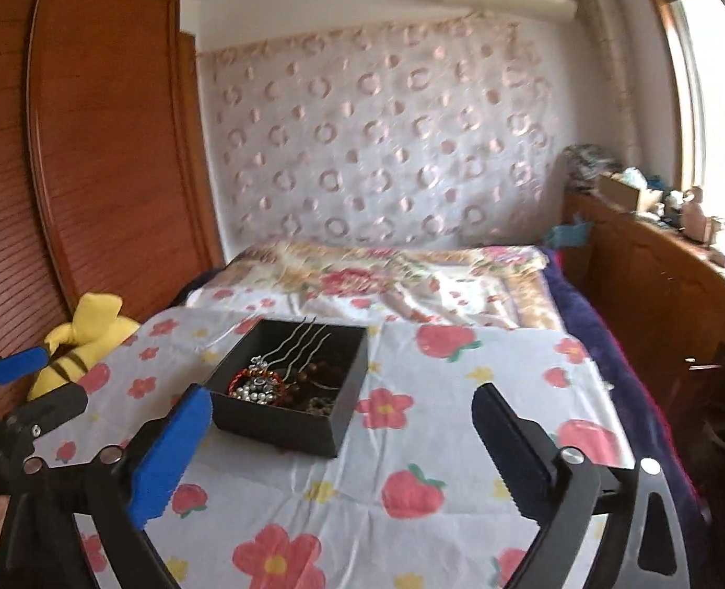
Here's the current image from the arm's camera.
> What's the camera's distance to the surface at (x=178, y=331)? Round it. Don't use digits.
forty-five centimetres
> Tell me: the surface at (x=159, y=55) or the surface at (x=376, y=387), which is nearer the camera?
the surface at (x=376, y=387)
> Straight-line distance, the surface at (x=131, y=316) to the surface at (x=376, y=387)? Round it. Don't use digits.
ninety-eight centimetres
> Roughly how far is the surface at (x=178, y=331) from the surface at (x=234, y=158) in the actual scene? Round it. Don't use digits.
one hundred ninety-seven centimetres
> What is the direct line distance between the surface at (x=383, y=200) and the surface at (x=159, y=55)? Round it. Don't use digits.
one hundred fifty-eight centimetres
